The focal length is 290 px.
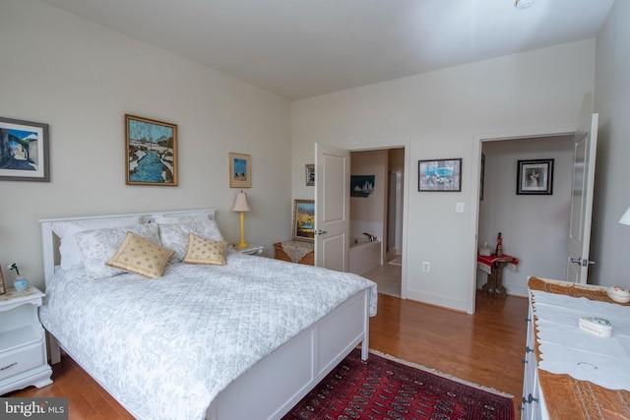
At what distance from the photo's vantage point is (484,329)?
116 inches

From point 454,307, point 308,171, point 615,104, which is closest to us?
point 615,104

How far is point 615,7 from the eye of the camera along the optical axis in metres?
2.03

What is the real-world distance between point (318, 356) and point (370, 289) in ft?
2.53

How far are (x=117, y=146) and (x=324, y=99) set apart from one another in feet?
8.81

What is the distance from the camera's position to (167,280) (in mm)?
2061

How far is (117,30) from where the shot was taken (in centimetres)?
257

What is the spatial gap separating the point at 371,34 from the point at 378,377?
111 inches

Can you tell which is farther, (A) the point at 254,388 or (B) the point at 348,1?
(B) the point at 348,1

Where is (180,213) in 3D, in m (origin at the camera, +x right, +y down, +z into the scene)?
(-1.40, 0.04, 3.06)

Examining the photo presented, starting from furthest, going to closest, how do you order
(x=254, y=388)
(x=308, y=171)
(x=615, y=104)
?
(x=308, y=171)
(x=615, y=104)
(x=254, y=388)

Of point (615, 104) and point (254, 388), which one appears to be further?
point (615, 104)

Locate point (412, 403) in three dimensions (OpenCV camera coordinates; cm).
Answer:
(63, 126, 190)

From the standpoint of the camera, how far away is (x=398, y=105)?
363 cm

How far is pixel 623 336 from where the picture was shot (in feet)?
3.65

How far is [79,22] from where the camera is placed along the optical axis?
7.76ft

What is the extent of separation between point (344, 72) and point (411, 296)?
285 cm

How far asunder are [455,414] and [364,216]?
421cm

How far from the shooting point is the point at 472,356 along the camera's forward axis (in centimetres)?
245

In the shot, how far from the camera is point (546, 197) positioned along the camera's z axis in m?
3.69

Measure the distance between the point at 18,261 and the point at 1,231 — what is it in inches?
9.4

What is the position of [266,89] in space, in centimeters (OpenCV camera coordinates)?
(-67, -165, 402)
